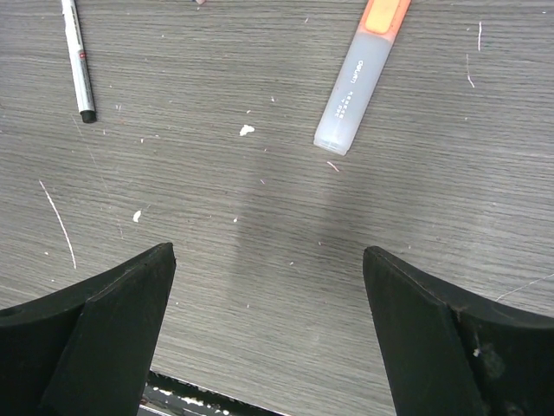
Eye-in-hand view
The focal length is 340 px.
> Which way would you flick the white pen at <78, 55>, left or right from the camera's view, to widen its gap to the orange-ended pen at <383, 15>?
Left.
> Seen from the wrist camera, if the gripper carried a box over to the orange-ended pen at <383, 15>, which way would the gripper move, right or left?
Right.
